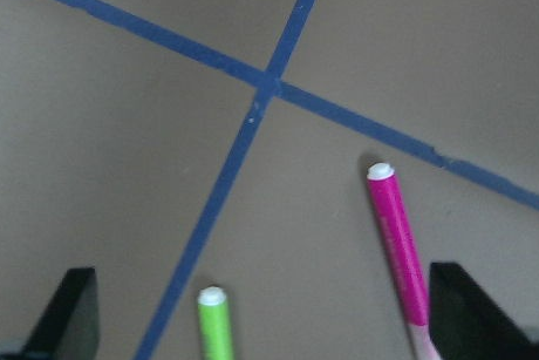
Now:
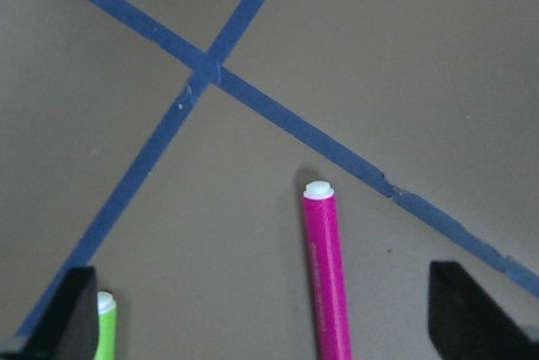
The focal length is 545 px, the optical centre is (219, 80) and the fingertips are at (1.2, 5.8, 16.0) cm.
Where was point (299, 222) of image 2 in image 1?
[368, 201]
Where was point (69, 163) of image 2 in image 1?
[166, 184]
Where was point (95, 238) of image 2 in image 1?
[198, 243]
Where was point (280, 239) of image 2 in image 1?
[355, 218]
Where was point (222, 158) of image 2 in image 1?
[293, 158]
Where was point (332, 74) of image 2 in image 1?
[374, 71]
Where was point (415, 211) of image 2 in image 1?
[466, 175]
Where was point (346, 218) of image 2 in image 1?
[408, 191]
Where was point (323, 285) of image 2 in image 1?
[398, 251]
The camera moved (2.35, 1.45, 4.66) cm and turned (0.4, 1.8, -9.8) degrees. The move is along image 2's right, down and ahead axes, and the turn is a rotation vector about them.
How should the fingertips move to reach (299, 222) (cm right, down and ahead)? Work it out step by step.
In image 1: (368, 201)
Lens distortion: small
With the camera's turn undone = (368, 201) rotated by (-0.4, -1.8, 9.8) degrees = (327, 226)
Parallax in x = 327 - 299 = 28 px
Pixels from centre = 327 - 219 = 108 px
Depth = (focal length * move right - pixels from centre * move ahead) / parallax = (545 * 2.35 - 108 * 4.66) / 28 = (1280.75 - 503.28) / 28 = 777.47 / 28 = 27.8 cm
Right of the camera = (x - centre x) * depth / focal length = (299 - 219) * 27.8 / 545 = 4.1 cm
Down from the camera = (y - centre y) * depth / focal length = (222 - 80) * 27.8 / 545 = 7.2 cm
Offset = (right, down, depth) - fingertips = (4.1, 7.2, 27.8) - (1.2, 5.8, 16.0) = (2.9, 1.4, 11.8) cm
Would closing now pinch that exact spot? no
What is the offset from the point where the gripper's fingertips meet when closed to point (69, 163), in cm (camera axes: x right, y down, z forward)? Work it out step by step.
In image 1: (166, 184)
Lens distortion: small
With the camera's turn undone = (166, 184) rotated by (-0.4, -1.8, 9.8) degrees = (131, 176)
Parallax in x = 131 - 69 = 62 px
Pixels from centre = 131 - 219 = -88 px
Depth = (focal length * move right - pixels from centre * move ahead) / parallax = (545 * 2.35 - (-88) * 4.66) / 62 = (1280.75 - (-410.08)) / 62 = 1690.83 / 62 = 27.3 cm
Right of the camera = (x - centre x) * depth / focal length = (69 - 219) * 27.3 / 545 = -7.5 cm
Down from the camera = (y - centre y) * depth / focal length = (163 - 80) * 27.3 / 545 = 4.2 cm
Offset = (right, down, depth) - fingertips = (-7.5, 4.2, 27.3) - (1.2, 5.8, 16.0) = (-8.7, -1.6, 11.3) cm
Would closing now pinch that exact spot? no
